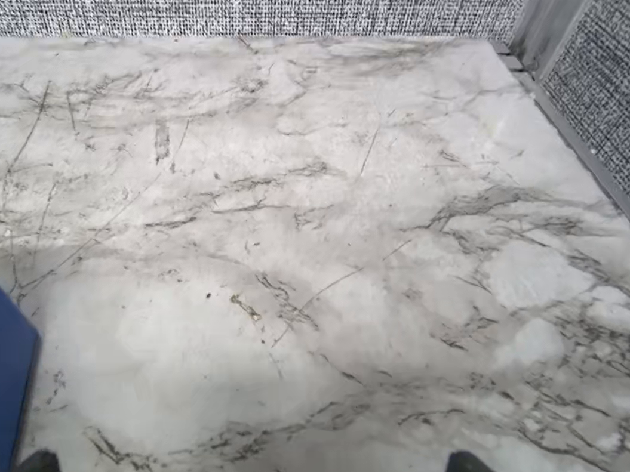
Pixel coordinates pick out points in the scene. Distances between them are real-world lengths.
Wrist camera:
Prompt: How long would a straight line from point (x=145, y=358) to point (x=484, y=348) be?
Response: About 15.6 centimeters, straight-line.

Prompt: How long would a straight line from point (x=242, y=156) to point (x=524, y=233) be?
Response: About 17.6 centimeters, straight-line.

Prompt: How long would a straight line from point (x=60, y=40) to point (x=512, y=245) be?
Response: About 39.5 centimeters, straight-line.

